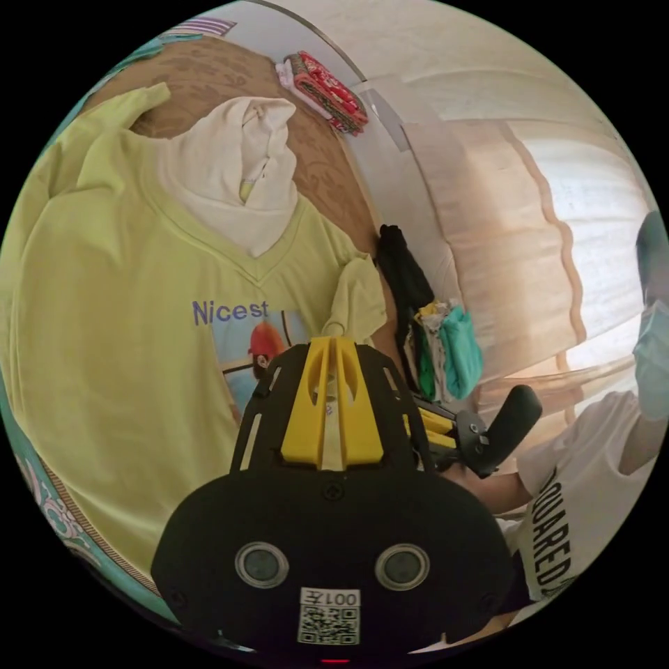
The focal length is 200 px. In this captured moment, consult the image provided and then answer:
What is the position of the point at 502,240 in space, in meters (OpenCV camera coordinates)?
(0.863, -0.528, 0.740)

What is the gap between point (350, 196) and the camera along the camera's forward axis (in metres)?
0.696

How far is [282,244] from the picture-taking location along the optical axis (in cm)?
31.9

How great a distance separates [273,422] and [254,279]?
10.15 inches

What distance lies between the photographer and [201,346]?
0.197 m

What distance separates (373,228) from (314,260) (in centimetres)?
60.8

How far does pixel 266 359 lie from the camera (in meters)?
0.278

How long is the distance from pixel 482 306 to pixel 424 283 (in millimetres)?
380

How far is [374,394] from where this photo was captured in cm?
8.5

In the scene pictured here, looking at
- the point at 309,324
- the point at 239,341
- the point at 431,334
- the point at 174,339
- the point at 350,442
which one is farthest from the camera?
the point at 431,334

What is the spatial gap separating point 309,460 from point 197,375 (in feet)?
0.644

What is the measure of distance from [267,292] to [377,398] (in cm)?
26.7

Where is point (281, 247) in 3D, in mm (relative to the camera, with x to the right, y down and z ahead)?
(-102, -164, 319)

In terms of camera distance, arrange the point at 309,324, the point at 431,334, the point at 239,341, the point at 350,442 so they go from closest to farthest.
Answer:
1. the point at 350,442
2. the point at 239,341
3. the point at 309,324
4. the point at 431,334

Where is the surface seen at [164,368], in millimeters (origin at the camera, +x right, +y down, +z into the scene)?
(-182, 30, 156)

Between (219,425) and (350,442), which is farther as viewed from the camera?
(219,425)

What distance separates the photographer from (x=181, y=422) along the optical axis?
0.521ft

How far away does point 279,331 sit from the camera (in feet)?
0.994

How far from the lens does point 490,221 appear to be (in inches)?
28.87

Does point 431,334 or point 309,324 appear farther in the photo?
point 431,334

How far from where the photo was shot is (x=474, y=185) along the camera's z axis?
0.696 m

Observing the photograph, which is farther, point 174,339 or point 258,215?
point 258,215

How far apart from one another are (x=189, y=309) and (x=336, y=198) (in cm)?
64.2
